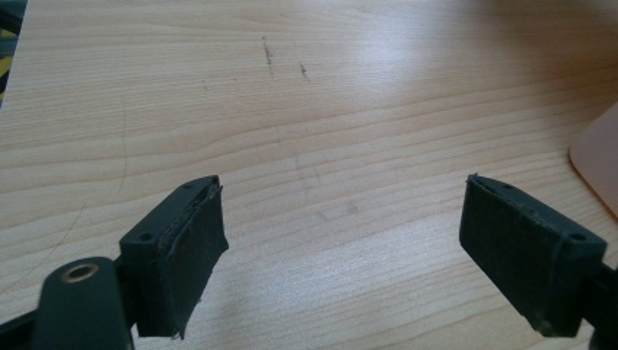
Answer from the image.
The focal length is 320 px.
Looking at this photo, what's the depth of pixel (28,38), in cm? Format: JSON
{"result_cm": 20.7}

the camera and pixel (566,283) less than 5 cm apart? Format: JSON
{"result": false}

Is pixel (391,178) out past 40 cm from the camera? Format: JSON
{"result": false}

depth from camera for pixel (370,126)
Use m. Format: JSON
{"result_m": 0.200}

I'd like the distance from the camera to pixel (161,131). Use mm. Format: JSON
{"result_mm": 180}

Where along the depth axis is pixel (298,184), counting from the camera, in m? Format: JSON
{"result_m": 0.171}

